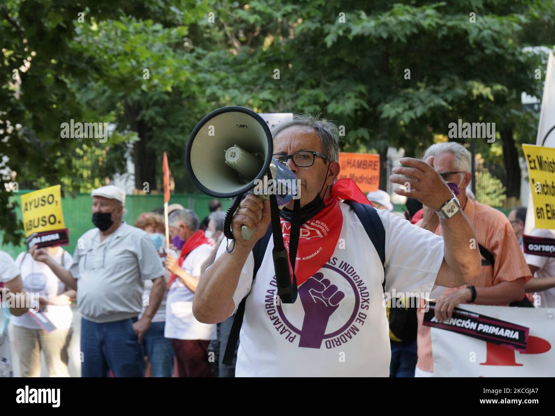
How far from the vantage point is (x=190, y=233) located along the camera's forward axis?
279 inches

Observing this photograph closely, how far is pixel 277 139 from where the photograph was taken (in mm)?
2723

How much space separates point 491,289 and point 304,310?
2055 mm

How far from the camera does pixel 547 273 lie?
5184 millimetres

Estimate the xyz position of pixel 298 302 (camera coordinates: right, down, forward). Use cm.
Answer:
(8, 34, 255)

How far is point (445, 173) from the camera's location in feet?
13.5

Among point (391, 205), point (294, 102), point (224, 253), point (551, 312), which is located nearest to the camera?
point (224, 253)

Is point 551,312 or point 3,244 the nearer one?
point 551,312

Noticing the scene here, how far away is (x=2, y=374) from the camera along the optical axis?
4.35 metres

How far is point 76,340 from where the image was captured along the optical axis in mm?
7949

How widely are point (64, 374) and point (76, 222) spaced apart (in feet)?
20.8

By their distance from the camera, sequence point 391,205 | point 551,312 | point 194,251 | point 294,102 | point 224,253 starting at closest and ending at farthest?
point 224,253 < point 551,312 < point 194,251 < point 391,205 < point 294,102

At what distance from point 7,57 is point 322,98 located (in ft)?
27.6

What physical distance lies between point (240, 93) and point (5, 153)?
28.1ft

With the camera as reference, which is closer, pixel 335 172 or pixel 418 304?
pixel 335 172

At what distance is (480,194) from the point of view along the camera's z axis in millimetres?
27909

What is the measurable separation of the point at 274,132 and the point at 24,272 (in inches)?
201

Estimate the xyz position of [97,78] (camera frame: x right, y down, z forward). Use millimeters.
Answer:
(-2069, -1482, 8031)

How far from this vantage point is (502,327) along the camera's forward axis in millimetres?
4313

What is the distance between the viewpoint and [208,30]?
64.8ft

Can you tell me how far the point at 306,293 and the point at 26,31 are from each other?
5120 mm

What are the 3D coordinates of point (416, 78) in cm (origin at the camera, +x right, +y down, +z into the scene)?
(301, -279, 1511)

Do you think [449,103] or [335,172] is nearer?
[335,172]
